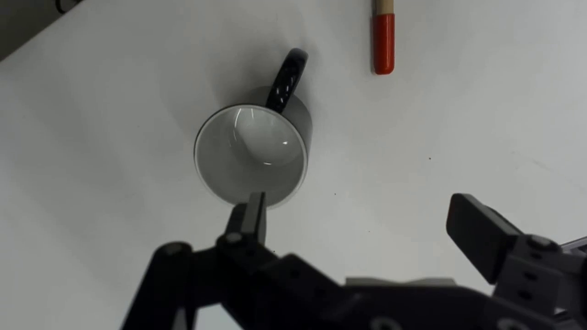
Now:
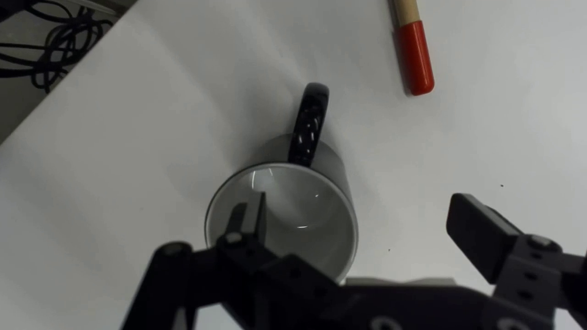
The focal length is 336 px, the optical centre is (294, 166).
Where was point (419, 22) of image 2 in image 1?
[392, 15]
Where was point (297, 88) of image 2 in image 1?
[284, 49]
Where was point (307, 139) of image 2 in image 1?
[283, 91]
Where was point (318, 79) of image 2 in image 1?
[303, 45]
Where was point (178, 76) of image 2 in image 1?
[183, 17]
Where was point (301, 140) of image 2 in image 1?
[278, 92]
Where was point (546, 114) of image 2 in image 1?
[475, 109]
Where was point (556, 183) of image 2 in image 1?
[471, 165]
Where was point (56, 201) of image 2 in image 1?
[58, 108]
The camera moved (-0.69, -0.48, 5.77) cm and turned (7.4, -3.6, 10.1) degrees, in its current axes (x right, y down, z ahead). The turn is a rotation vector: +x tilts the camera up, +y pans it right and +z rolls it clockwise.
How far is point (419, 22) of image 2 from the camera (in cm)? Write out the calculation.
Same point in image 1: (392, 15)
Lens distortion: small
Corrected for the turn = (392, 15) rotated by (-7.4, 3.6, -10.1) degrees = (386, 46)
Parallax in x = 386 − 419 = -33 px
Pixels from centre = 386 − 294 = 92 px
Depth = (focal length × move right − pixels from centre × move ahead) ÷ parallax = (336 × (-0.69) − 92 × 5.77) ÷ (-33) = (-231.84 − 530.84) ÷ (-33) = -762.68 ÷ (-33) = 23.1 cm
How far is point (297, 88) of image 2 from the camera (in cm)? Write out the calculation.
Same point in image 1: (284, 49)
Lens distortion: small
Corrected for the turn = (284, 49) rotated by (-7.4, 3.6, -10.1) degrees = (289, 97)
Parallax in y = 97 − 88 = 9 px, too small to triangulate
Depth by eye ≈ 25.8 cm
